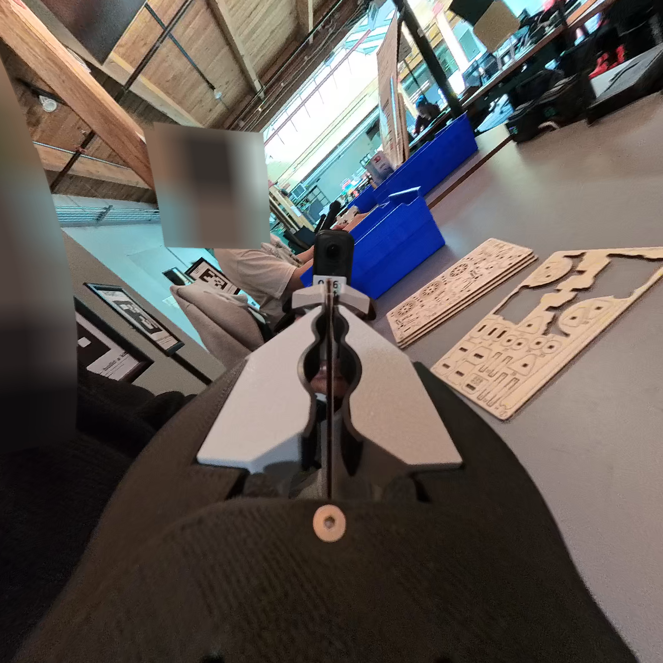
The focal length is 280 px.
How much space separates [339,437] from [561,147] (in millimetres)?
550

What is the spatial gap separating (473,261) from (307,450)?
346 mm

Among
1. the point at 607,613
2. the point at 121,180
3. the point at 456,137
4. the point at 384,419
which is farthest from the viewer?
the point at 121,180

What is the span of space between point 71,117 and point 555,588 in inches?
187.41

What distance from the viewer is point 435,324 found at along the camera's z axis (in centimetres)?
31.4

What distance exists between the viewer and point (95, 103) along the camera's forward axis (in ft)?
5.060

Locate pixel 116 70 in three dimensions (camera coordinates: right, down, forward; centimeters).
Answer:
(-209.4, -254.6, 271.4)

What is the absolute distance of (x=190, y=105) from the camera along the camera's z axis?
4299 mm

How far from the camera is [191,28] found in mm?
3306

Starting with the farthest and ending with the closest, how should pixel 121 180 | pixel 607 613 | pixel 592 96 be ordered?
pixel 121 180, pixel 592 96, pixel 607 613

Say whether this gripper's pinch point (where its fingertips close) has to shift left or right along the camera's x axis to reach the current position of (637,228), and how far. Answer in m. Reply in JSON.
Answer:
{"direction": "right", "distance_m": 0.245}

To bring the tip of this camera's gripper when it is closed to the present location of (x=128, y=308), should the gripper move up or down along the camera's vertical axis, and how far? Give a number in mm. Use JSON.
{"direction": "up", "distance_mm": 63}

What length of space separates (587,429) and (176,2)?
4739 millimetres

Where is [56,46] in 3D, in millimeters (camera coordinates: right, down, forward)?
(-1477, -1527, 1492)

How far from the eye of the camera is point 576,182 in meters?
0.333

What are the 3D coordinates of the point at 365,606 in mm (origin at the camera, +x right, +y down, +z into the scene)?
(5, 40, 41)

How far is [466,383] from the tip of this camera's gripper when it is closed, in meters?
0.144

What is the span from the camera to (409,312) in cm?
36.4

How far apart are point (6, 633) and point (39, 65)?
2.460 m

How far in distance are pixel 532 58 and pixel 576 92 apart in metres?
2.139

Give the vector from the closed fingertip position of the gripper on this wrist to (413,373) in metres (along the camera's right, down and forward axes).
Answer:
(0.026, 0.028, -0.063)

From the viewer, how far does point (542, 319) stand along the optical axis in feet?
0.718

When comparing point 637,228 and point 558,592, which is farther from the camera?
point 637,228

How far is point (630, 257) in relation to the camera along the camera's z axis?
0.207 metres

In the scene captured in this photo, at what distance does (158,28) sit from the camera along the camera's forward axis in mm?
2977

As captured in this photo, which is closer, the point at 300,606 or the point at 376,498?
the point at 300,606

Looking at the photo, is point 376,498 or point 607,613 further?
point 376,498
